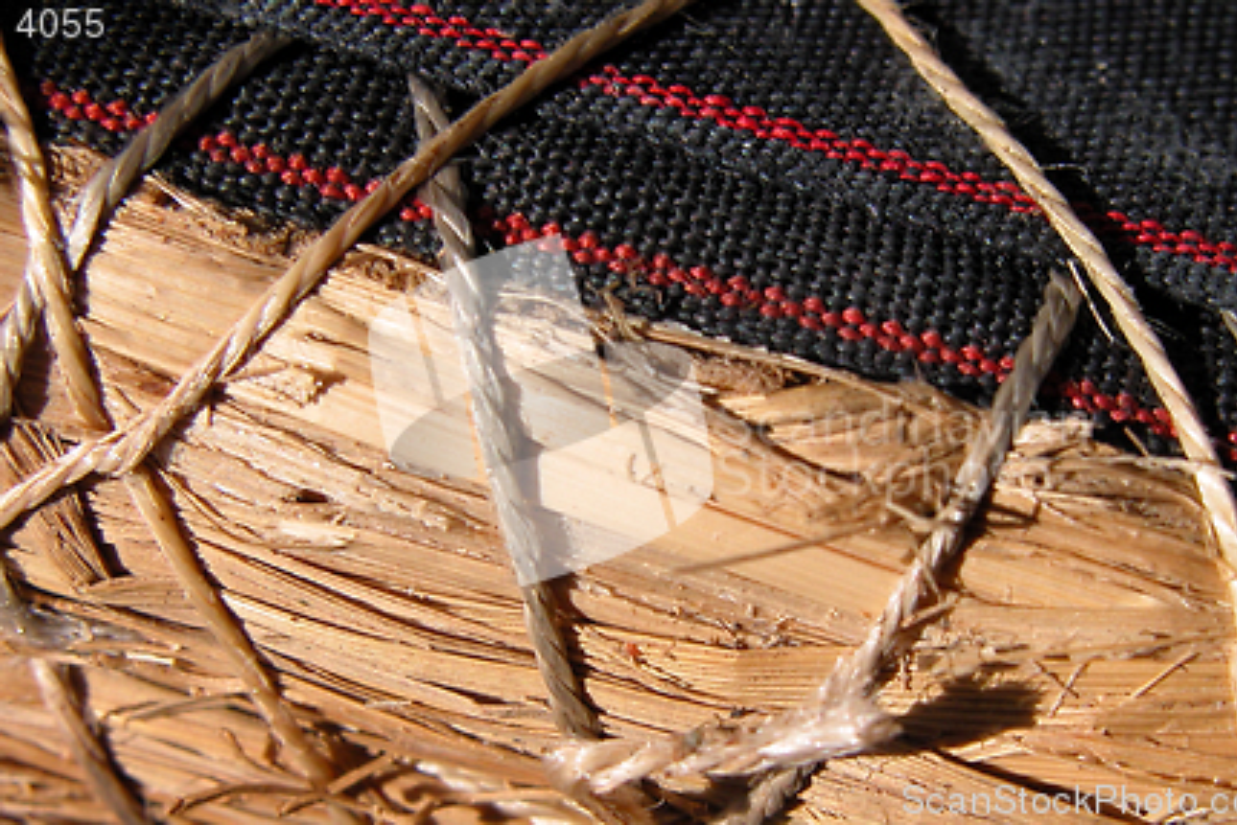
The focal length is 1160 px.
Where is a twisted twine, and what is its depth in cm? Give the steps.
Position in the image: (496, 421)
Opposite edges: (415, 76), (571, 731)
Size in pixels = √((571 - 415)² + (731 - 76)²) = 673 px
True size ≈ 5.5 cm
Depth = focal length · true size / size in pixels = 1160 · 5.5 / 673 = 9.5 cm
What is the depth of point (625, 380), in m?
0.10
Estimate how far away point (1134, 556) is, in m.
0.10
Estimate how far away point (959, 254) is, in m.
0.10
